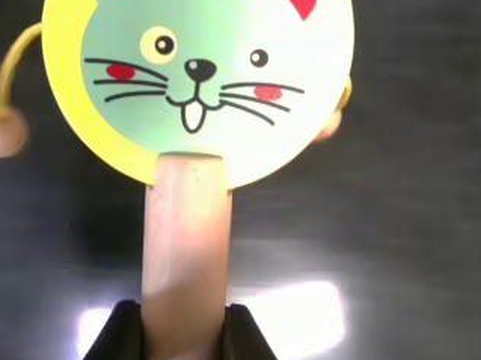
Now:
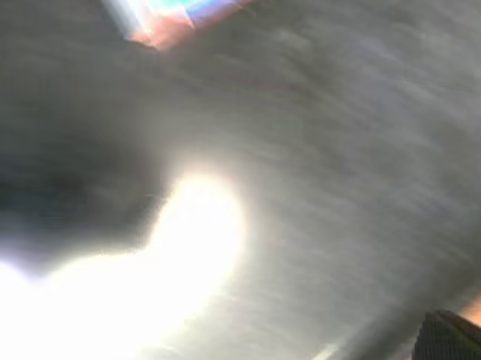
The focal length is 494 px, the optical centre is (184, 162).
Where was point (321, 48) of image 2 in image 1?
out of view
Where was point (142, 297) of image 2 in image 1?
out of view
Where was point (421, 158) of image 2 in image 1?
out of view
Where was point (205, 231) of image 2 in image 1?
out of view
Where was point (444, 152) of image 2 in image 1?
out of view
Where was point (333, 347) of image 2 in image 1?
out of view
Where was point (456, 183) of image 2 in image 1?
out of view
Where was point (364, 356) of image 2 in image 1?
out of view
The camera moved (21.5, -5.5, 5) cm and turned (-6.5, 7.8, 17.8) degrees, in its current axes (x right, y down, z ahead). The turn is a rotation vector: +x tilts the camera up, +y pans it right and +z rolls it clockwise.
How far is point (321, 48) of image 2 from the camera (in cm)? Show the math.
In image 1: out of view, so can't triangulate
Depth by eye ≈ 19.7 cm
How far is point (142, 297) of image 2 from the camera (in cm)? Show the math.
In image 1: out of view, so can't triangulate
Depth by eye ≈ 19.1 cm
